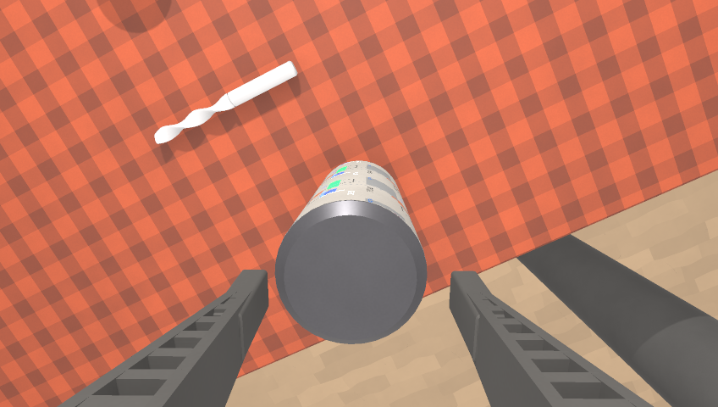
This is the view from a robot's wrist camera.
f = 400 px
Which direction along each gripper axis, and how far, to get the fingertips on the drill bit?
79 mm left, 64 mm up and 131 mm forward
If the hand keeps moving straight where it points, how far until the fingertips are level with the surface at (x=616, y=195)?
134 mm
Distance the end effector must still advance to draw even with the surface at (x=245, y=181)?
139 mm
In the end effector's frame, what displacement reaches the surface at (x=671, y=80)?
191 mm right, 75 mm up and 135 mm forward
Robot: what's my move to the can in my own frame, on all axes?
2 mm left, 9 mm up and 4 mm forward
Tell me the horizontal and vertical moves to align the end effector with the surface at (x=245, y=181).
76 mm left and 13 mm up
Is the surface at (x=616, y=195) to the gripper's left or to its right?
right
